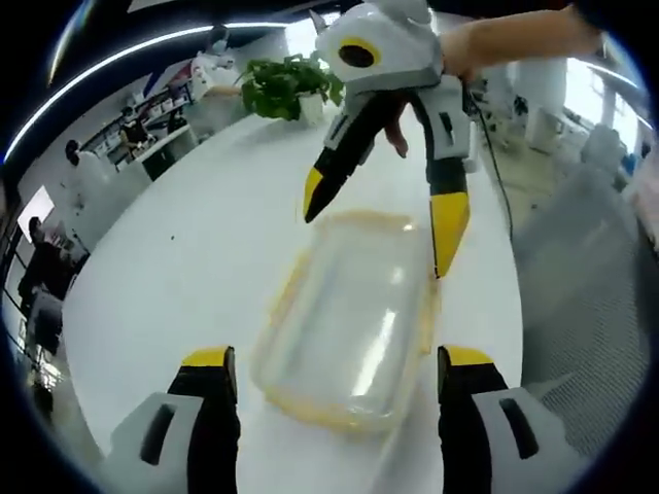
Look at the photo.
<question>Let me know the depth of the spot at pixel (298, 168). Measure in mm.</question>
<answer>452</answer>
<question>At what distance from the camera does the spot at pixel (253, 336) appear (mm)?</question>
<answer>213</answer>
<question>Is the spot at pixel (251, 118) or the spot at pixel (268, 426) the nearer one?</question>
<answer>spot at pixel (268, 426)</answer>
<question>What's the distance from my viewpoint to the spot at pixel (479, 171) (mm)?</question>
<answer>369</answer>
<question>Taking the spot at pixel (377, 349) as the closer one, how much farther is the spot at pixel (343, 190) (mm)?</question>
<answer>177</answer>
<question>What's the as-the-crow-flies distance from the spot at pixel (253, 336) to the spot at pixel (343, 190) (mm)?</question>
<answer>268</answer>
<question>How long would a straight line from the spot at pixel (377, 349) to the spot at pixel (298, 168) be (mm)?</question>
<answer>396</answer>
